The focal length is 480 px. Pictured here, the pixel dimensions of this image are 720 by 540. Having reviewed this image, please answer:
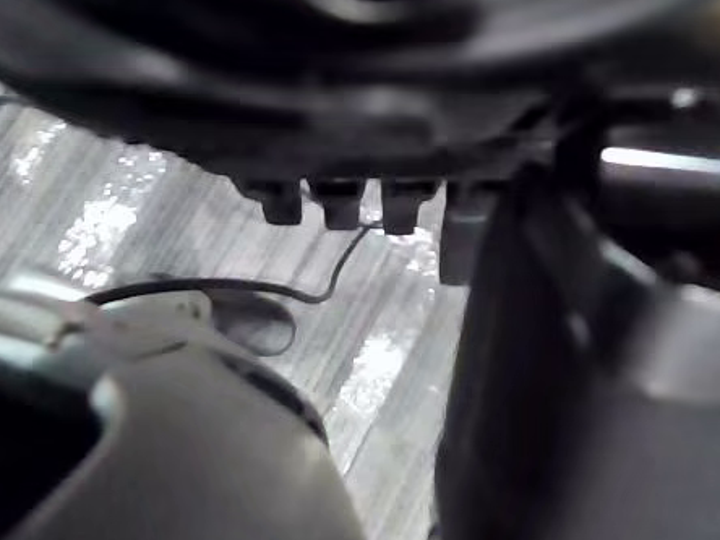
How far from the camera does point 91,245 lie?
60.4 centimetres

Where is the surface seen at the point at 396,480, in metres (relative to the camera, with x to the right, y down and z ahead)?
(0.050, 0.286, 0.669)

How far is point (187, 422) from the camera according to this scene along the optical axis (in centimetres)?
8.6

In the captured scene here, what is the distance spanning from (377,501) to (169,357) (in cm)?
61.8

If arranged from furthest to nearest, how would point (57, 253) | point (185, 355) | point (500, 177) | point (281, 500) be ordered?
point (57, 253) > point (185, 355) > point (281, 500) > point (500, 177)

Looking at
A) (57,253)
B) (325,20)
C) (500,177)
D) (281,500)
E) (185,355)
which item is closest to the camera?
(325,20)

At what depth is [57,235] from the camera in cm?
60.0

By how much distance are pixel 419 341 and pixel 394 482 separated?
0.638ft

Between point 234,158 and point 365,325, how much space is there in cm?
59.2

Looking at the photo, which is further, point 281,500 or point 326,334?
point 326,334

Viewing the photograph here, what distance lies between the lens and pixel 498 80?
1.66 inches

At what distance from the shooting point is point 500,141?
0.051m

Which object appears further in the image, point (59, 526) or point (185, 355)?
point (185, 355)

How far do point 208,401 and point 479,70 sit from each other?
86mm

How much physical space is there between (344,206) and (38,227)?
624 mm

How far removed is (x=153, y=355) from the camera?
0.120 m

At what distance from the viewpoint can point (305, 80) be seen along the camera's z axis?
4.4 centimetres

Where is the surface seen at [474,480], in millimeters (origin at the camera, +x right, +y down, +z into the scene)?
(13, 23, 54)

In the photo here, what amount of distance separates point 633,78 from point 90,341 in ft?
0.364

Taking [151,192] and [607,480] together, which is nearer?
[607,480]

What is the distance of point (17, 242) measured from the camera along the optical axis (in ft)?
1.952

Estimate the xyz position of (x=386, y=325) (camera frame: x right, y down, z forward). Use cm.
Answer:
(3.6, 7.4, 64.8)

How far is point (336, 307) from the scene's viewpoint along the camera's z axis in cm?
63.4
